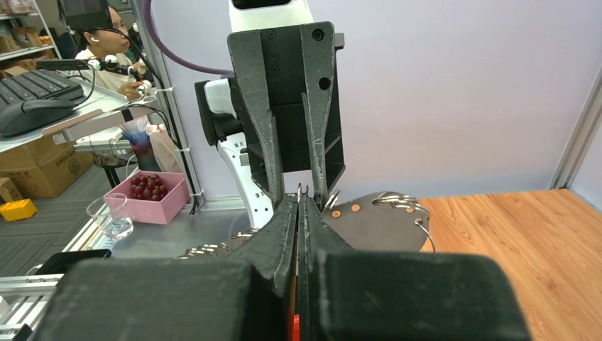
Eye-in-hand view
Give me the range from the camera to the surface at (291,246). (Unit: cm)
roughly 8.7 cm
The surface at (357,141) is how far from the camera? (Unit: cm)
roughly 79.3 cm
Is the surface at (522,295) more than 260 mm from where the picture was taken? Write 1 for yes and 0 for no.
1
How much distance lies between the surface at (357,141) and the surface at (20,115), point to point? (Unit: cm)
roughly 65.9 cm
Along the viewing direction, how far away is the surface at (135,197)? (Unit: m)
roughly 0.839 m
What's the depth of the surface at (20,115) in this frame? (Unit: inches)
roughly 16.8 in
